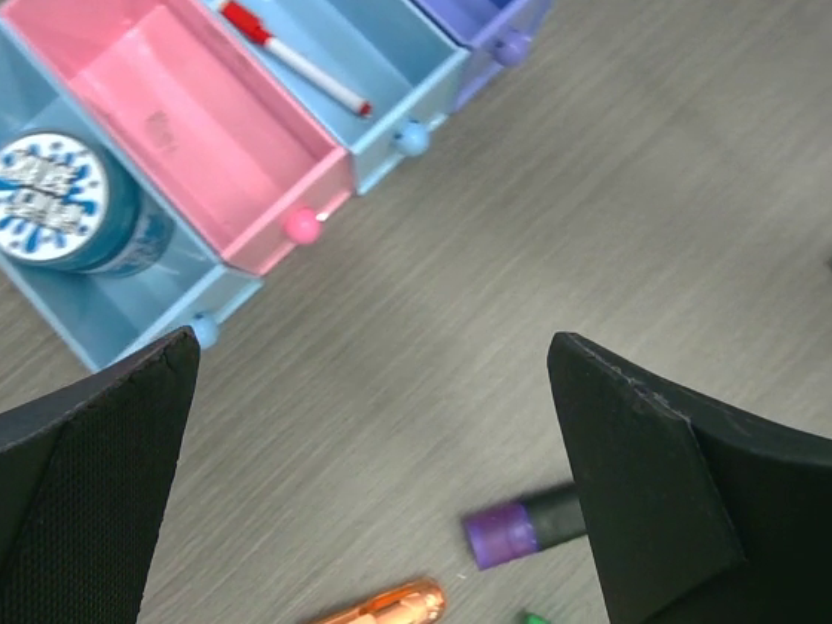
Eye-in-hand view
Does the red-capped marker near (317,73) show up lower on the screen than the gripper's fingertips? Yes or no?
No.
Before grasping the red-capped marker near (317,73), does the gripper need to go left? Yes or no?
Yes.
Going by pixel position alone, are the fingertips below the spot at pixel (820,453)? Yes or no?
No.
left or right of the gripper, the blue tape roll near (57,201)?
Left.
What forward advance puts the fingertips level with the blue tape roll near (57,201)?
Roughly 0.11 m.
